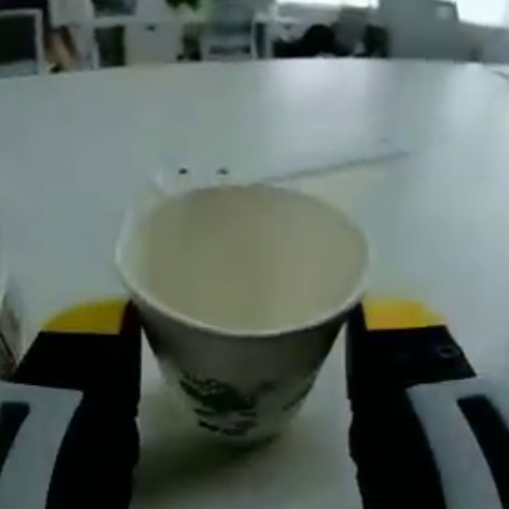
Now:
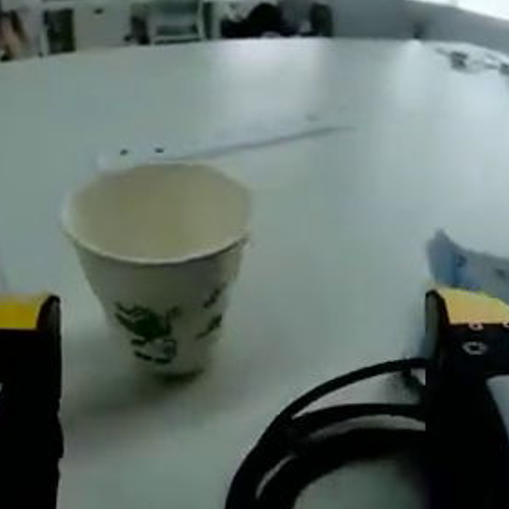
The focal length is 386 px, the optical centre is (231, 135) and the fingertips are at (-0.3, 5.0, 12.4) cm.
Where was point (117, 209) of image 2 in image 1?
[184, 245]
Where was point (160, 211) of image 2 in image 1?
[235, 249]
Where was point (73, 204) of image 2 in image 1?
[132, 235]
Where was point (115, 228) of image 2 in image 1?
[181, 271]
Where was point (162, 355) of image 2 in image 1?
[233, 427]
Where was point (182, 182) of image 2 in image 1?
[260, 211]
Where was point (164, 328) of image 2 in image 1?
[246, 401]
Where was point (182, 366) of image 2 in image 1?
[255, 435]
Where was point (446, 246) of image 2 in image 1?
out of view
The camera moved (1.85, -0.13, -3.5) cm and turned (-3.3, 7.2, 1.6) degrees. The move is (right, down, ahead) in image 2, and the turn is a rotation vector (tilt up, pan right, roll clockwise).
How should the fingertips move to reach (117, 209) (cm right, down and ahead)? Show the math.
In image 1: (184, 245)
Lens distortion: too large to triangulate
Depth by eye ≈ 15.6 cm
Right of the camera ≈ -4.8 cm
Down from the camera ≈ 3.1 cm
Offset = (right, down, depth) − fingertips = (-4.8, 3.1, 15.6) − (-0.3, 5.0, 12.4) = (-4.5, -1.9, 3.2) cm
Is that point where the fingertips would close? no
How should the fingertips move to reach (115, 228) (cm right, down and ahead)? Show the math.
In image 1: (181, 271)
Lens distortion: small
Corrected for the turn = (181, 271) rotated by (3.3, -7.2, -1.6) degrees = (136, 251)
Shift in y = 251 − 228 = 23 px
Pixels from centre = 251 − 135 = 116 px
Depth = (focal length × move down − pixels from centre × move ahead) ÷ shift = (386 × (-0.13) − 116 × (-3.5)) ÷ 23 = (-50.18 − (-406)) ÷ 23 = 355.82 ÷ 23 = 15.5 cm
Right of the camera ≈ -4.9 cm
Down from the camera ≈ 3.9 cm
Offset = (right, down, depth) − fingertips = (-4.9, 3.9, 15.5) − (-0.3, 5.0, 12.4) = (-4.6, -1.1, 3.1) cm
Is that point where the fingertips would close? no
